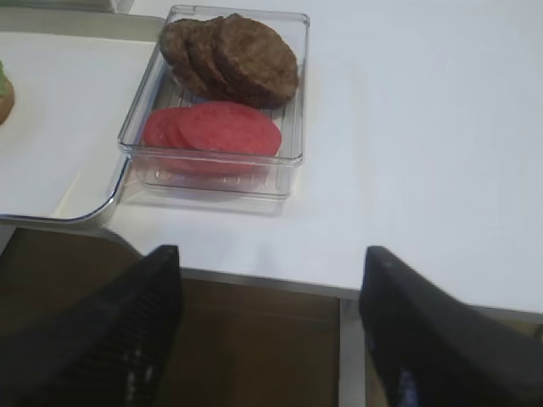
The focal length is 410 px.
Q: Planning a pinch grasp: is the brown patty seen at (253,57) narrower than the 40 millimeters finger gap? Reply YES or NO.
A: NO
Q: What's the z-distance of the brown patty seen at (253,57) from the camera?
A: 356 millimeters
